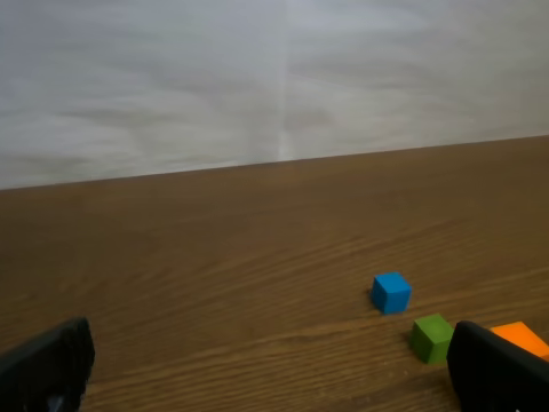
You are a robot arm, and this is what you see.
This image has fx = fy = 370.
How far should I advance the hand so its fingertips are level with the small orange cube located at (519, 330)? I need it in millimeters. Around 124mm forward.
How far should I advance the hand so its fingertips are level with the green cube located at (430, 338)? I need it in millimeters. Around 160mm forward.
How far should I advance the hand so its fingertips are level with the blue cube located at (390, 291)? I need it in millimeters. Around 212mm forward.
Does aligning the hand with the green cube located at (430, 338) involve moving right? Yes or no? yes
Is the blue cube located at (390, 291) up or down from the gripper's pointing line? It's down.
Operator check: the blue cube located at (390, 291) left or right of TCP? Should be right.
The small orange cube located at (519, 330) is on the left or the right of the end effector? Hmm, right.
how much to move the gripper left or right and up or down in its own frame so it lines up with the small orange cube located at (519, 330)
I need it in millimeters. Shift 162mm right and 110mm down.
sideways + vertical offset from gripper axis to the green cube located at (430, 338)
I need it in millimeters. It's 124mm right and 157mm down.
